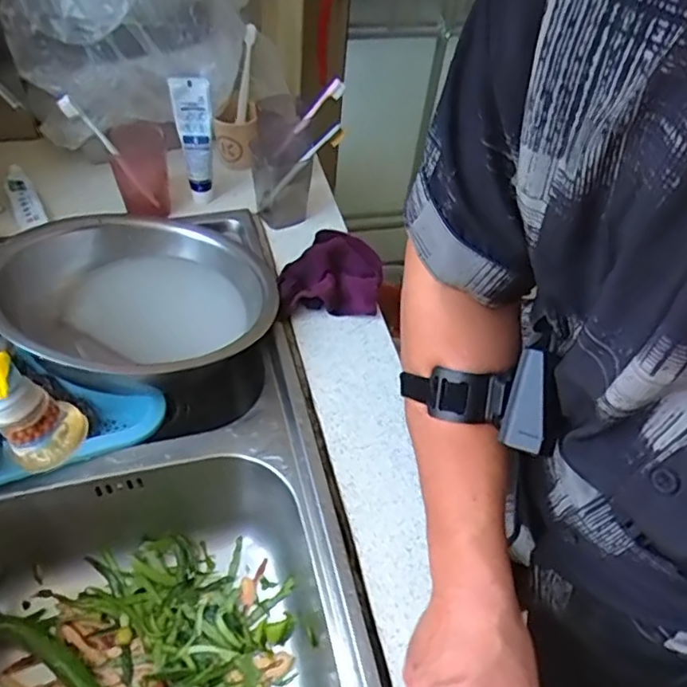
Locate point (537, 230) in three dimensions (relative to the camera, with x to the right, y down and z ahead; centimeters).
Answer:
(10.7, -6.2, 33.2)

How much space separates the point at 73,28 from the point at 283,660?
0.778 metres

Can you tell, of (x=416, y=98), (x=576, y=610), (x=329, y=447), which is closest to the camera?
(x=576, y=610)

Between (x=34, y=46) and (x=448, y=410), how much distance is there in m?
0.699

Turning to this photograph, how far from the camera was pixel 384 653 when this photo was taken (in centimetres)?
49.1

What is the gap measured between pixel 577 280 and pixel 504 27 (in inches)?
5.56

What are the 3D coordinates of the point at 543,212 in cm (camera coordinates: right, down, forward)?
(10.7, -7.0, 32.2)

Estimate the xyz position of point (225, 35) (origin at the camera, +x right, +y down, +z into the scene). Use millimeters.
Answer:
(-155, -407, 795)

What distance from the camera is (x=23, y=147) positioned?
3.155ft

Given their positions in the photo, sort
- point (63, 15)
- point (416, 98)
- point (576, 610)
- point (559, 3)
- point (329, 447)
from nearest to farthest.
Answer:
point (559, 3)
point (576, 610)
point (329, 447)
point (63, 15)
point (416, 98)

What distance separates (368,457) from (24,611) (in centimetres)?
42.2

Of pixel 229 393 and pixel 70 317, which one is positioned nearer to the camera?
pixel 70 317

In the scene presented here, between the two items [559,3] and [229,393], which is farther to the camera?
[229,393]

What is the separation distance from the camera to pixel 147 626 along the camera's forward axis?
2.150 ft

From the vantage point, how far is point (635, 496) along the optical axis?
0.338 metres

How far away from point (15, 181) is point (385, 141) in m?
0.955

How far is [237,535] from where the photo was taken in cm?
71.3

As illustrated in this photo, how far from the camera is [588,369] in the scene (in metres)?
0.333

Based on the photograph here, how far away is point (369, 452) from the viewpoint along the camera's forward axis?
610mm

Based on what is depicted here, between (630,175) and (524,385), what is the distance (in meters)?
0.167

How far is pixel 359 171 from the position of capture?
154.4 cm

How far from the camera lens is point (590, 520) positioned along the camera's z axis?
411 mm

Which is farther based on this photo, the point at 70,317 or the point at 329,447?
the point at 70,317
